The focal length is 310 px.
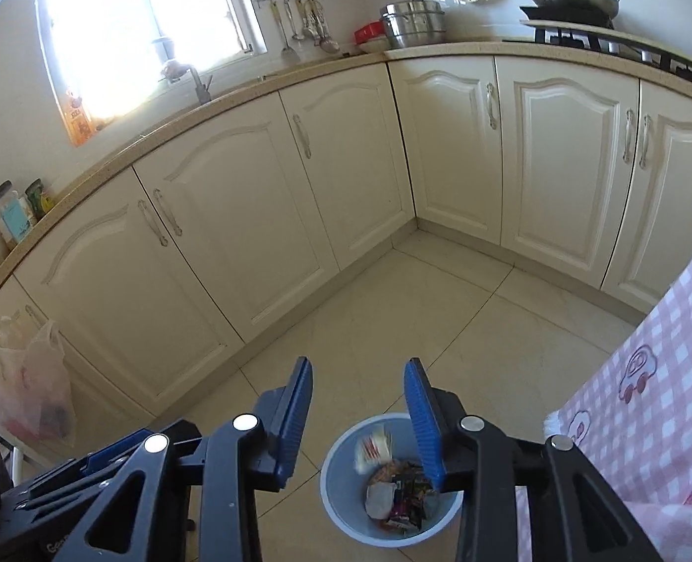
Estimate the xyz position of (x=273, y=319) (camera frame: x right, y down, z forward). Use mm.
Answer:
(-244, 129, 1000)

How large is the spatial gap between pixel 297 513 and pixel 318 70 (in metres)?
1.20

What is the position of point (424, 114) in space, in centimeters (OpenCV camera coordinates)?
(26.0, -56.5, 90.1)

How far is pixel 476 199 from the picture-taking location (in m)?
0.97

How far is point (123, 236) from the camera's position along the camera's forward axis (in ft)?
1.94

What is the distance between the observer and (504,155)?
0.77 metres

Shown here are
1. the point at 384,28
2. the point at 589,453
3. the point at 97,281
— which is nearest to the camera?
the point at 589,453

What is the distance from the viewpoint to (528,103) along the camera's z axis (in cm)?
60.2

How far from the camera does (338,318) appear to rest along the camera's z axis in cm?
106.1

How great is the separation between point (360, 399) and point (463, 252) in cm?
69.5

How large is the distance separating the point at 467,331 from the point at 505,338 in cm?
12.2

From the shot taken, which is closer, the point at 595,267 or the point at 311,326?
the point at 595,267

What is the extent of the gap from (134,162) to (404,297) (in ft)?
3.04

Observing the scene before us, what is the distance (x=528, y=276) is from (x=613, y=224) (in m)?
0.41

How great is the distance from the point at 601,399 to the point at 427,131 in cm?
96.9

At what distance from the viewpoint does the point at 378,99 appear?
0.90 metres

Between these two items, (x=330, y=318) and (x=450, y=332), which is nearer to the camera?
(x=450, y=332)

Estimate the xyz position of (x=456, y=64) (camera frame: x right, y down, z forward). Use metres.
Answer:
(0.314, -0.634, 0.681)

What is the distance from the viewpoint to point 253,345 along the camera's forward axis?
99.8 cm

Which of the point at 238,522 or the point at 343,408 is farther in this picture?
the point at 343,408

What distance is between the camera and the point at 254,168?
754mm

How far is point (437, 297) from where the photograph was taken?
1.02m

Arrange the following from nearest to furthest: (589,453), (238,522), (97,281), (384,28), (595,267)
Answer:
(238,522) < (589,453) < (97,281) < (595,267) < (384,28)
